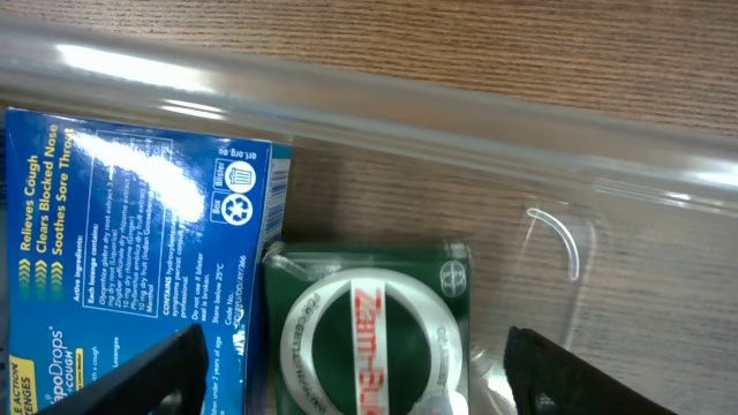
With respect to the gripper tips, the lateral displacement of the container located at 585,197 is 7.9 cm right.
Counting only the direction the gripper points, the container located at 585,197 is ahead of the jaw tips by 5.3 cm.
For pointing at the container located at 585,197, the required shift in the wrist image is up.
